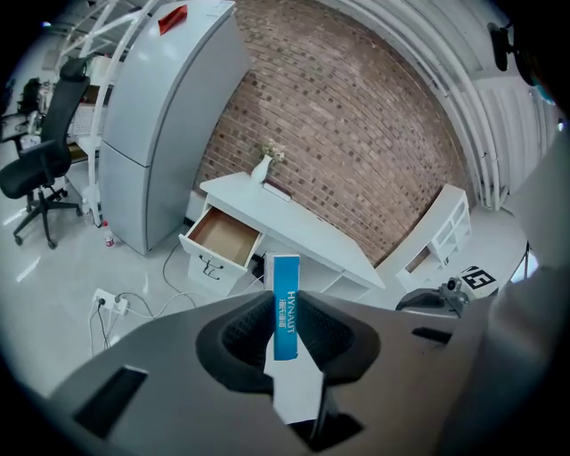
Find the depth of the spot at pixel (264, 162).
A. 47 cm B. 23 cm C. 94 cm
C
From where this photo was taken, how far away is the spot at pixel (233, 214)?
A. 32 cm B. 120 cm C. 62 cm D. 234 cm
C
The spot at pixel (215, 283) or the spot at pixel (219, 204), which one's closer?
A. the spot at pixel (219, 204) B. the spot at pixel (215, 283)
A
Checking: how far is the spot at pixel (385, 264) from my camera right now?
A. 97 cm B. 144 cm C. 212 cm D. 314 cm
B
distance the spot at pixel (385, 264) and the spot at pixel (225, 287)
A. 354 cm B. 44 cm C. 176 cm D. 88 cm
C
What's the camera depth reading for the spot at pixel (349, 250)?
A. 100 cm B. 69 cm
A
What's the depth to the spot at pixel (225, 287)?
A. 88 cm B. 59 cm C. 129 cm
A
